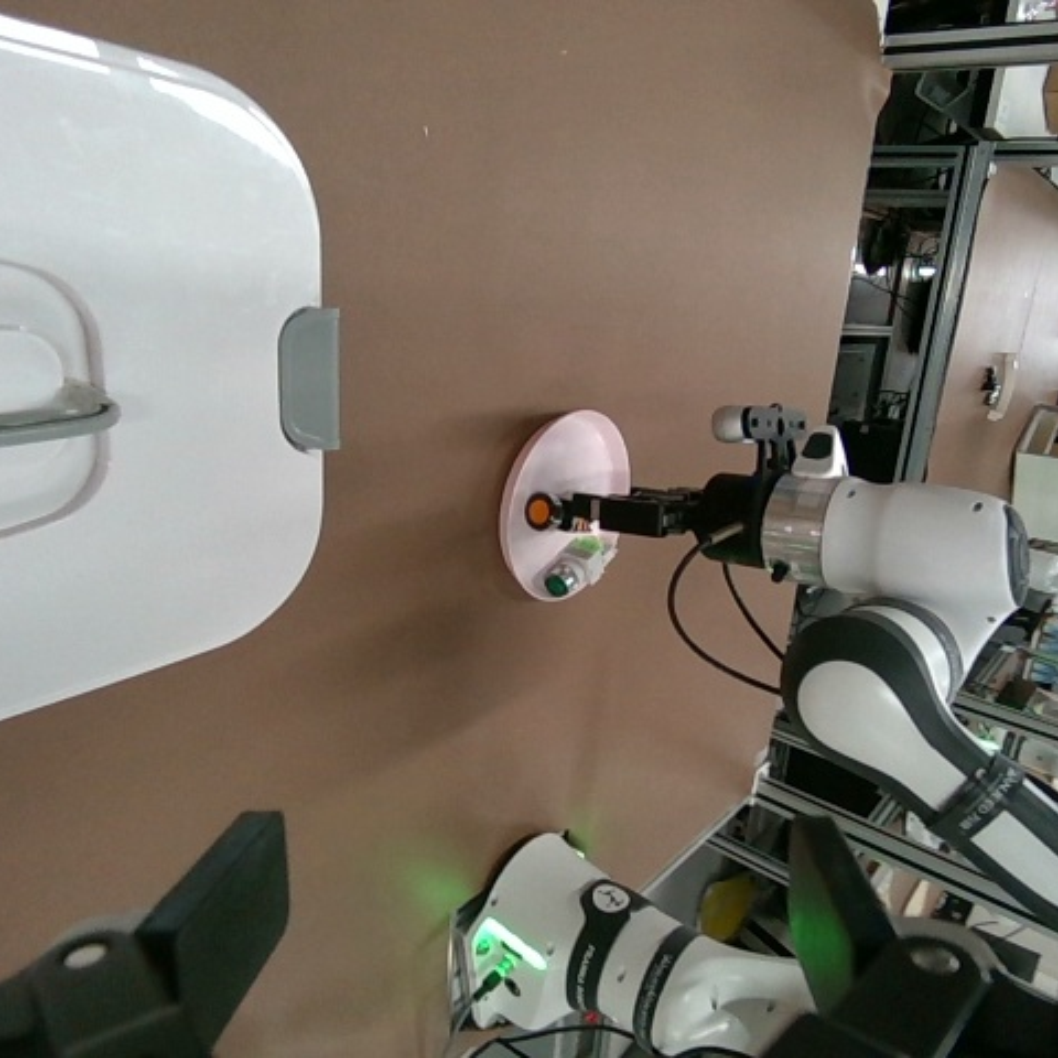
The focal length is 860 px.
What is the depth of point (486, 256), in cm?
66.1
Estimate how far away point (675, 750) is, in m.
1.168
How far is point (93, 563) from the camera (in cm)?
32.7
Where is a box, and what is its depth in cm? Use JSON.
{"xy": [78, 289], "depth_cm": 30.1}
